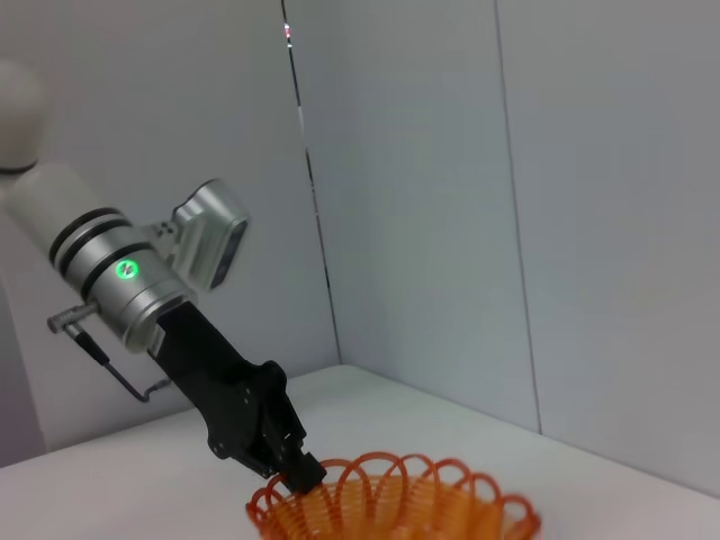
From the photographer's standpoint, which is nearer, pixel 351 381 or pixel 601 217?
pixel 601 217

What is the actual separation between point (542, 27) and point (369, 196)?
33.5 cm

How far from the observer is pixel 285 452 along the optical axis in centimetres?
43.3

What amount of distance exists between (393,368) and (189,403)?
27.2 centimetres

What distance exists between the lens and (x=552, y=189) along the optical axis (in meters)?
0.56

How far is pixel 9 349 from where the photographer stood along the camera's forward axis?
2.658 feet

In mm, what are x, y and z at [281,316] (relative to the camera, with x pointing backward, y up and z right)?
(-955, -63, -120)

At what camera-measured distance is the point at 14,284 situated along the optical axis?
79.2cm

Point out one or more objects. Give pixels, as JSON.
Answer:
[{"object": "basket", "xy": [394, 507]}]

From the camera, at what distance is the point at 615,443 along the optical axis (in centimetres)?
57.2

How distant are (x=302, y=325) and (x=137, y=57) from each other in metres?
0.41

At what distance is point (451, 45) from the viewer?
2.089ft

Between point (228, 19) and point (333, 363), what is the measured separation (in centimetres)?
49.2

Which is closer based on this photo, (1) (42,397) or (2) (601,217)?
(2) (601,217)

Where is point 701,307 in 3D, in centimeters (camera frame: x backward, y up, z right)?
(-47.3, -2.5, 23.0)

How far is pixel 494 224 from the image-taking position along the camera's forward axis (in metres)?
0.64

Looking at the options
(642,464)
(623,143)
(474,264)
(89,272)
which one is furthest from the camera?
(474,264)

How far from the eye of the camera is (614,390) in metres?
0.56
